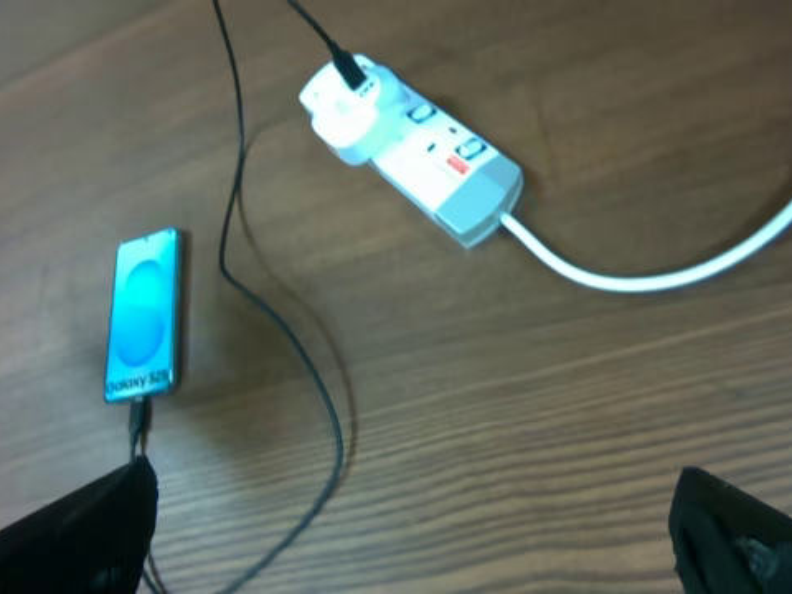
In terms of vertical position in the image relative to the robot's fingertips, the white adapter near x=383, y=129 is further up.
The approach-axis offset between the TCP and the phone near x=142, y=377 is 29 cm.
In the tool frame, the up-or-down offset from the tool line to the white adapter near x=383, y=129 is 2 cm up.
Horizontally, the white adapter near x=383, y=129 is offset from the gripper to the left.
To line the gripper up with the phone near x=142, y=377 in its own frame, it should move 22 cm left and 16 cm down.
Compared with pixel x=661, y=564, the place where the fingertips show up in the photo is higher.
